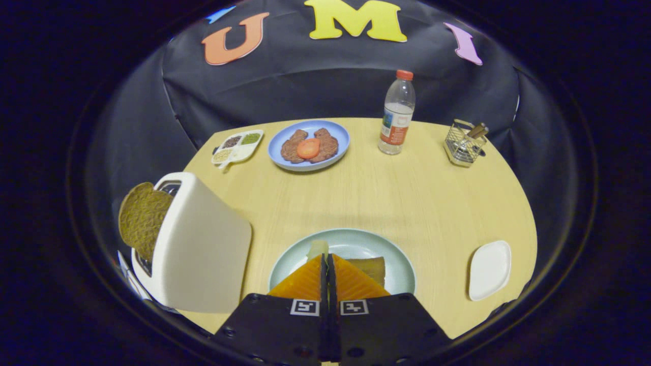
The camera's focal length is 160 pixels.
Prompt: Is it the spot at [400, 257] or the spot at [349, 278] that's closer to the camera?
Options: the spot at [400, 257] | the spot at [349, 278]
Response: the spot at [349, 278]

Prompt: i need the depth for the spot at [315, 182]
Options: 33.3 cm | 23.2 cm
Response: 33.3 cm

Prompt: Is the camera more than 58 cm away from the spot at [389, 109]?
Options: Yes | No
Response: No

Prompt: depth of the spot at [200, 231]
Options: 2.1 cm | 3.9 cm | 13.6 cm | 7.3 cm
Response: 13.6 cm

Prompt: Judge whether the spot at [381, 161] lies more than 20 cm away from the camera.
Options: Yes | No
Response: Yes

